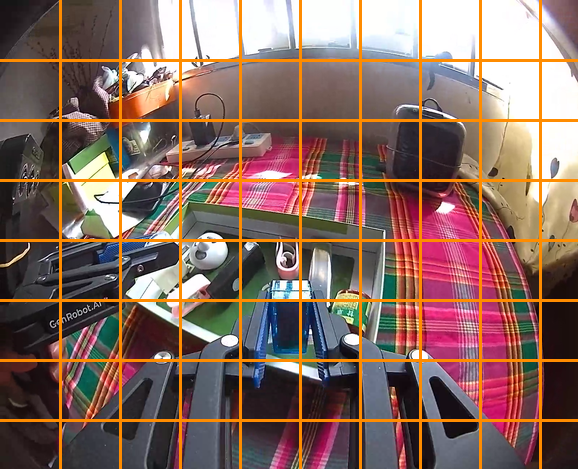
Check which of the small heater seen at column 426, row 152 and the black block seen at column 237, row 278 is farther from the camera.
The small heater

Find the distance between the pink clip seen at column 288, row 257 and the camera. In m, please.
0.223m

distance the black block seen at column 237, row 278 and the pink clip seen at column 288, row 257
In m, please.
0.056m

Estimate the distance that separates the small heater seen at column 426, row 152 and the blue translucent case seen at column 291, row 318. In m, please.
0.290m

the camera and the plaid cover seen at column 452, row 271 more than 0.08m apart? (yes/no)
Yes

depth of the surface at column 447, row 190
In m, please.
0.267m

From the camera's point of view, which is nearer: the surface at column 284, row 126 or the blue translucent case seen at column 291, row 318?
The blue translucent case seen at column 291, row 318

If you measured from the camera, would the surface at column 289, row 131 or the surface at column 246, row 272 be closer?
The surface at column 246, row 272

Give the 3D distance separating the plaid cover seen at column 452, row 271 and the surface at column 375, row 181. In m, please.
0.192m

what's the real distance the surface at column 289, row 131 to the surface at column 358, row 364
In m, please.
0.546m

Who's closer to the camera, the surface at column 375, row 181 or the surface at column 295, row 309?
The surface at column 295, row 309

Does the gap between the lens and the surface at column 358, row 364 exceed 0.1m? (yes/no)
No

